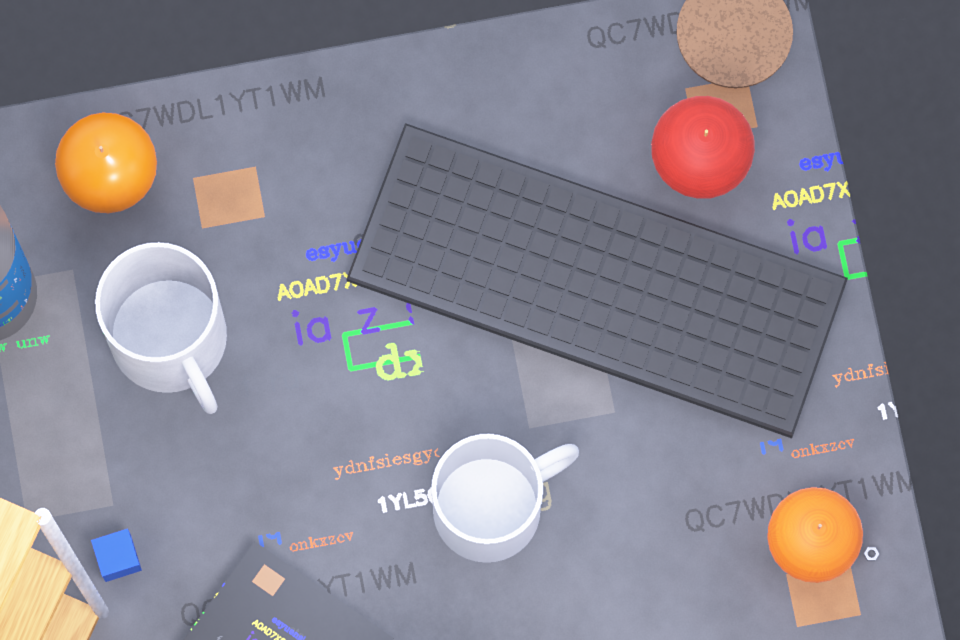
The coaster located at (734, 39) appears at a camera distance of 306 cm.
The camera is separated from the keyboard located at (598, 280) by 300 cm.
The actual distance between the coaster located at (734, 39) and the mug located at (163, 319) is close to 49 cm.
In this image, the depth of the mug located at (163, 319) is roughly 301 cm.
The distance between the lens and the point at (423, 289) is 300 cm.
